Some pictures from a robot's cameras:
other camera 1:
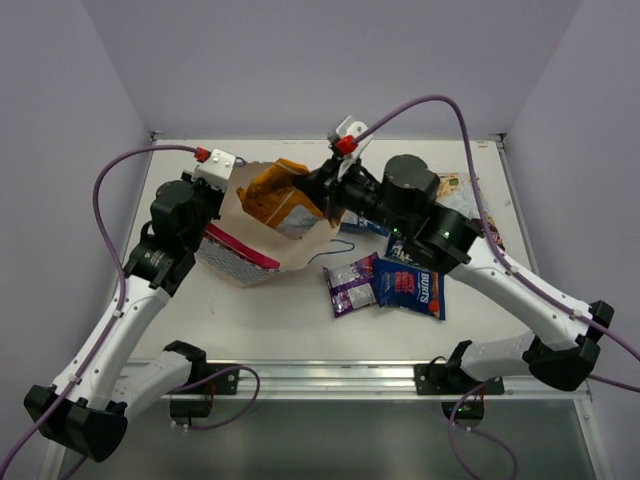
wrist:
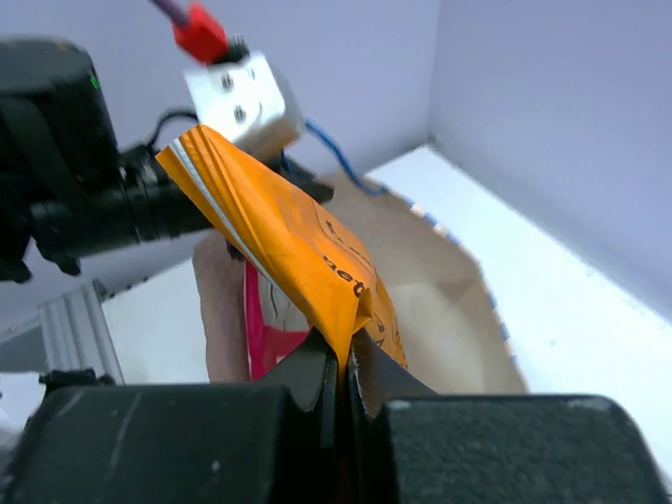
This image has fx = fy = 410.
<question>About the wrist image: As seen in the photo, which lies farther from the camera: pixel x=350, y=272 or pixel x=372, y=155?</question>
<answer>Pixel x=372, y=155.</answer>
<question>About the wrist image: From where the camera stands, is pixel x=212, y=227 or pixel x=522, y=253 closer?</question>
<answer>Pixel x=212, y=227.</answer>
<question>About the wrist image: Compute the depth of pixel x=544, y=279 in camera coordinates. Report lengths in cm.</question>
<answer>Around 65.2cm.</answer>
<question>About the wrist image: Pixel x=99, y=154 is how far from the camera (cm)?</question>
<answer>Around 21.4cm.</answer>
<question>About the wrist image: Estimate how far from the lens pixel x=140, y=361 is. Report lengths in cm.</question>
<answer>Around 61.4cm.</answer>
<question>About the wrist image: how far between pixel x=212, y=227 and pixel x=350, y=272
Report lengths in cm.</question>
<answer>Around 19.8cm.</answer>
